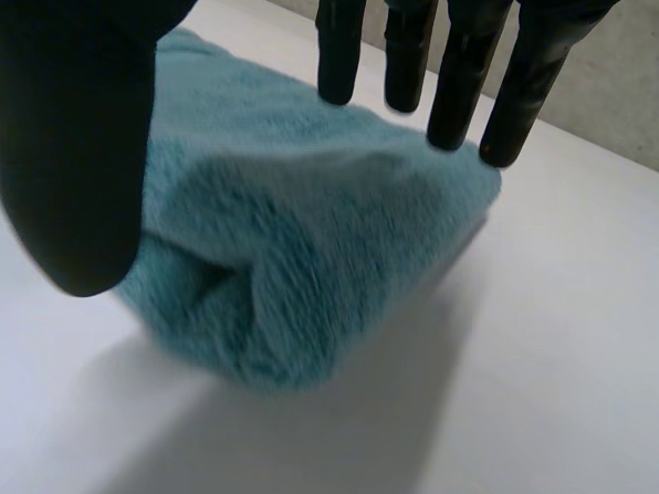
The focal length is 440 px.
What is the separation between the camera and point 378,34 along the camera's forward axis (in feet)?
2.198

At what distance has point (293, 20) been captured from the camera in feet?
2.208

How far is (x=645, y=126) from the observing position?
0.555 meters

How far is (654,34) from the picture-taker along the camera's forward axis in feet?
1.687

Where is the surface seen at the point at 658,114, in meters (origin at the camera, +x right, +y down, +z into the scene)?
(0.414, -0.167, 0.542)

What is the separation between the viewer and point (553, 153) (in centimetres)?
50.0

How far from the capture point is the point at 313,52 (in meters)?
0.586

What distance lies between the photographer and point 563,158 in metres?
0.494

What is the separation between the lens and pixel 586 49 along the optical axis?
1.807 ft

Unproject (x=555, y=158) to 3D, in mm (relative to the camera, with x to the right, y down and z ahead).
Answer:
(255, -100, 489)

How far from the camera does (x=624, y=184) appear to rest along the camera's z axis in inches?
19.09
